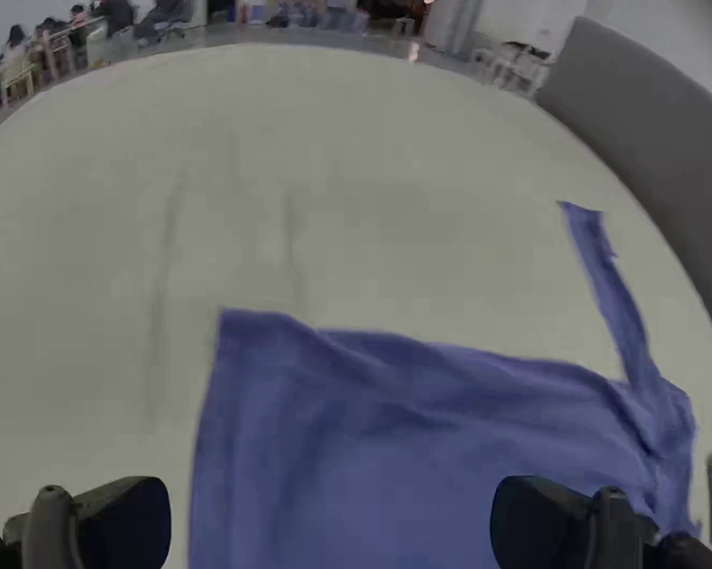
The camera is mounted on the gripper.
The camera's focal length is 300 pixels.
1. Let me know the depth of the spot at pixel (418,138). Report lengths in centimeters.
~41.3 centimeters
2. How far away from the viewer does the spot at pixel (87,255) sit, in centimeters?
~19.3 centimeters
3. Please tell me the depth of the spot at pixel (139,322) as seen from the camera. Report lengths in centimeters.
~17.2 centimeters
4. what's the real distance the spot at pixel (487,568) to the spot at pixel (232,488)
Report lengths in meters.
~0.166 meters
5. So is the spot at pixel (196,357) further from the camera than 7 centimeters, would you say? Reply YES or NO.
YES
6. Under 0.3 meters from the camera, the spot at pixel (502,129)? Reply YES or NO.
NO
